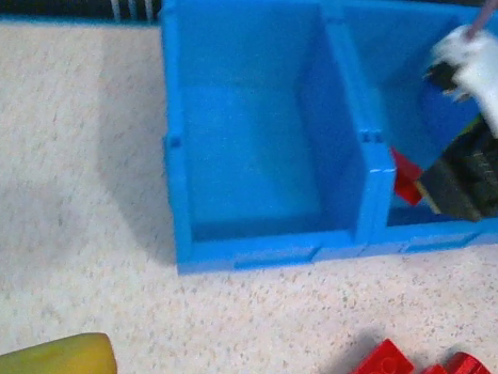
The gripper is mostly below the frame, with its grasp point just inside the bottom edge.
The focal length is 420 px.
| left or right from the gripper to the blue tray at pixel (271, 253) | Left. |
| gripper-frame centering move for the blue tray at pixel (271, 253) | 2.9 cm to the left / 10.9 cm down. |
